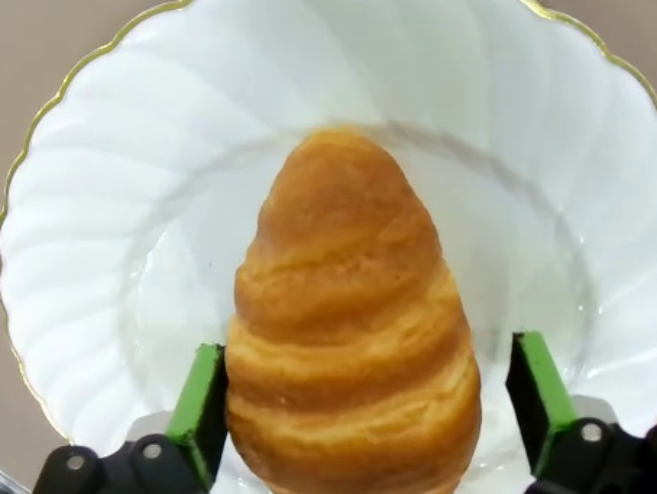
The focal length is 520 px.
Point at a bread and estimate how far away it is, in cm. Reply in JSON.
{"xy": [353, 331], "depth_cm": 10.7}
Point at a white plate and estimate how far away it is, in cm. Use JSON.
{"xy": [97, 142], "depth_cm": 11.9}
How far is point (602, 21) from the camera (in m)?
0.114
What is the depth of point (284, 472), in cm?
10.8
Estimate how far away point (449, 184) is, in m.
0.126
